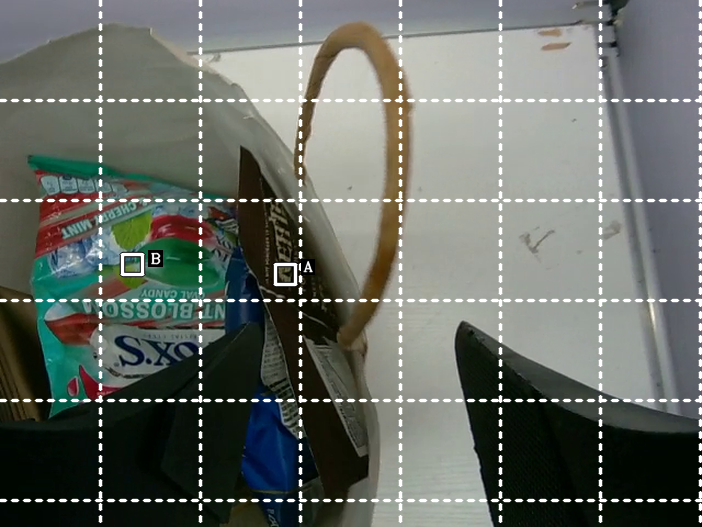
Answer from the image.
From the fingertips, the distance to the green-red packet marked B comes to 16.4 cm.
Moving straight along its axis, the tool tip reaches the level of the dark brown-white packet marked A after 6.5 cm.
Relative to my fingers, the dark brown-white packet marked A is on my left.
